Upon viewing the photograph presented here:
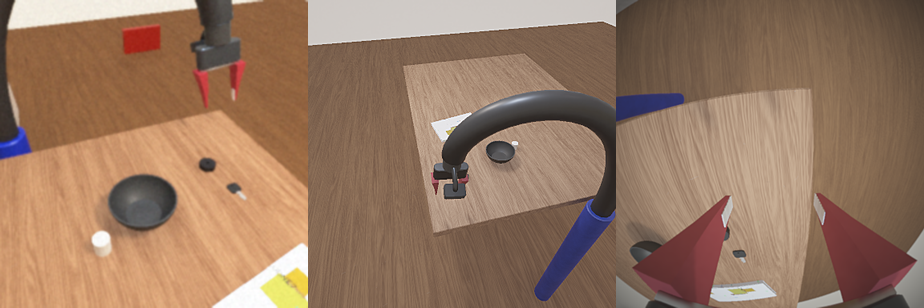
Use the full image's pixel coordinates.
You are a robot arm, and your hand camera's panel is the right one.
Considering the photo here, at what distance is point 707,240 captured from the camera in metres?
0.067

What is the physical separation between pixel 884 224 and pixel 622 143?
277.6 cm

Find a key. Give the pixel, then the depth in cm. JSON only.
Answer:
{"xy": [739, 255], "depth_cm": 25.4}

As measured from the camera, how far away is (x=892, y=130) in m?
1.161

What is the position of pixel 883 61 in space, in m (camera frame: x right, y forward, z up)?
(0.981, 0.916, 0.796)

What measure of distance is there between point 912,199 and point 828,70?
2.433 metres

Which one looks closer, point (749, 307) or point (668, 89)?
point (749, 307)

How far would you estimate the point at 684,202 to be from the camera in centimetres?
20.1

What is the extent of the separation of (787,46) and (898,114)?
1.214 meters

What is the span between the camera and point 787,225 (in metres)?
0.241

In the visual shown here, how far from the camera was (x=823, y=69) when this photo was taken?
36.08 inches

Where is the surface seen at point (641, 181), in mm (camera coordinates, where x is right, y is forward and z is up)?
(-199, 181, -43)

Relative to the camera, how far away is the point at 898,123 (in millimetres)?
1145

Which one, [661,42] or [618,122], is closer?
[661,42]

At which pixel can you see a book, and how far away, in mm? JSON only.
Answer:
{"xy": [742, 291], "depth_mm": 322}

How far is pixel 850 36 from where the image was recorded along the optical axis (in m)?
0.827

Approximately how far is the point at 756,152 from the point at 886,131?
1475 millimetres

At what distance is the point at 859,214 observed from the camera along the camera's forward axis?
1501 millimetres

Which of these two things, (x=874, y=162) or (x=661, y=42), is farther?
(x=874, y=162)
